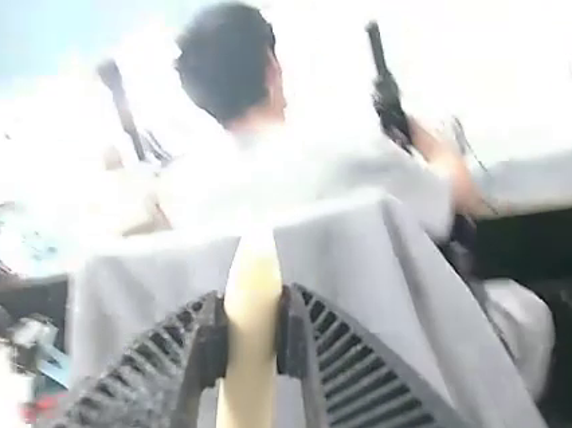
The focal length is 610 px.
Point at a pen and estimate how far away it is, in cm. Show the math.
Position in the image: (246, 419)
Endpoints: (226, 376), (274, 379)
Size in the image = √((274 - 226)² + (379 - 376)²) = 48 px
True size ≈ 1.1 cm
Distance = focal length × true size / size in the image = 610 × 1.1 / 48 = 14.0 cm
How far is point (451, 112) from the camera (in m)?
1.84
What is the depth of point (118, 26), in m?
2.39
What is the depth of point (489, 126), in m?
1.80
